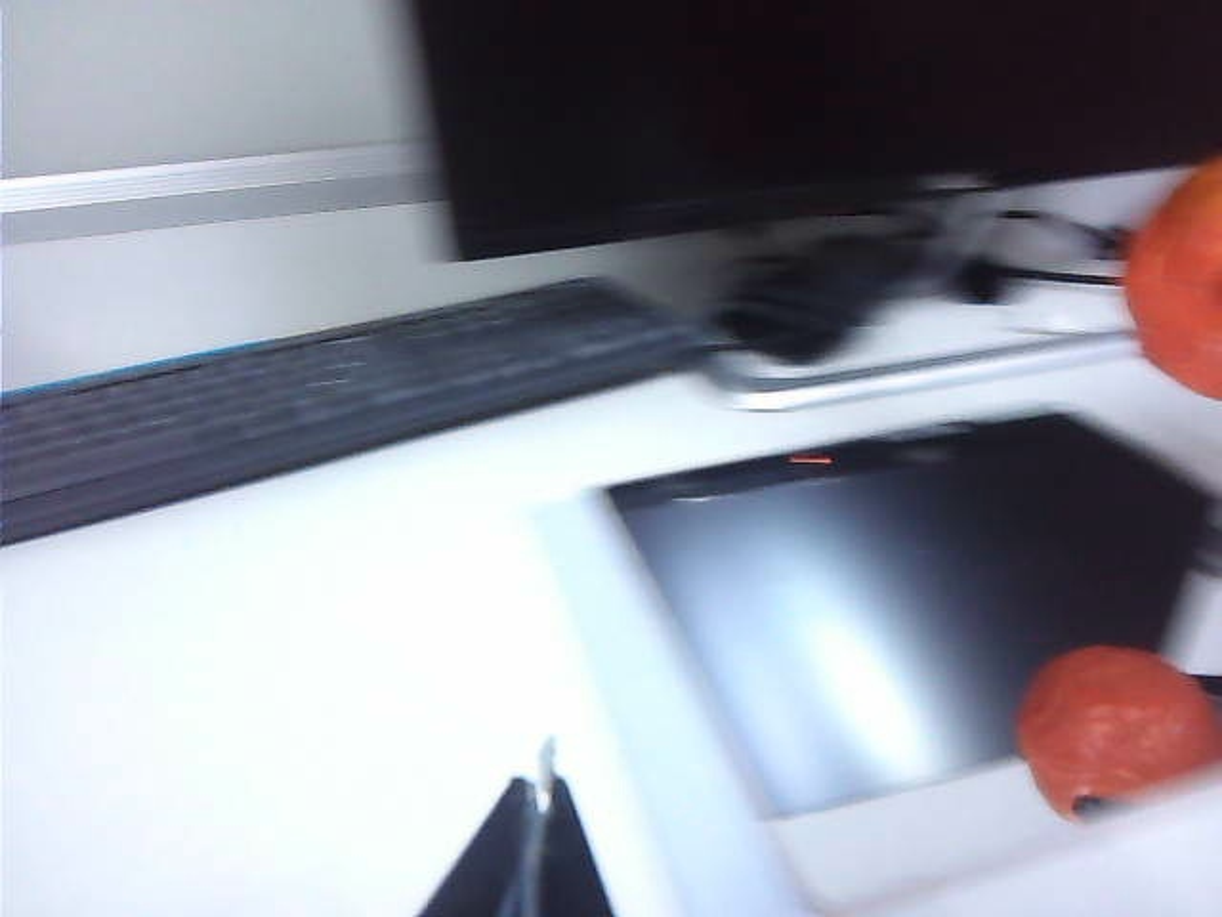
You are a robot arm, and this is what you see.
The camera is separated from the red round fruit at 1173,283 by 24.7 cm.
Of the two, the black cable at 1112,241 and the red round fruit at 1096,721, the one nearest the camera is the red round fruit.
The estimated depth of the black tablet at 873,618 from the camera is 28.4 cm.
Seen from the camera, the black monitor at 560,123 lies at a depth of 38.5 cm.
